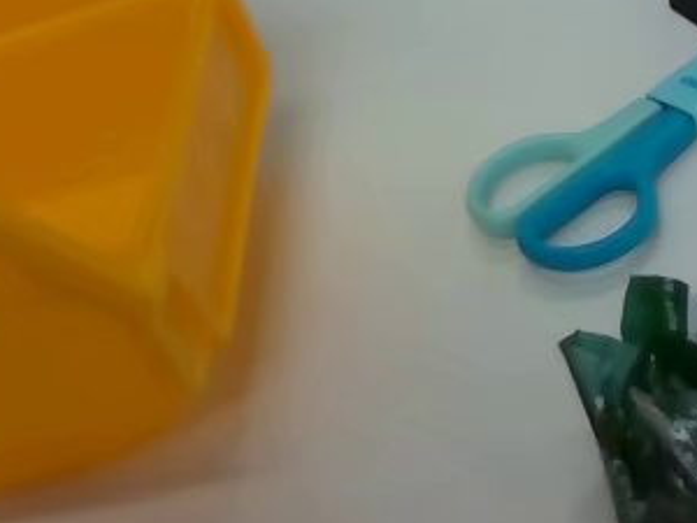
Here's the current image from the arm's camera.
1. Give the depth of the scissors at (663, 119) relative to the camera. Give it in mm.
346mm, roughly.
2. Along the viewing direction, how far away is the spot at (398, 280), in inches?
13.9in.
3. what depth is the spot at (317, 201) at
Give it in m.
I'd say 0.389m.
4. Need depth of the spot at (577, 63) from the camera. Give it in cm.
It's about 38.9cm away.
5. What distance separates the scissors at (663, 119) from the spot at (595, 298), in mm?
I get 53mm.
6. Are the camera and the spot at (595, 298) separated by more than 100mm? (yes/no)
yes
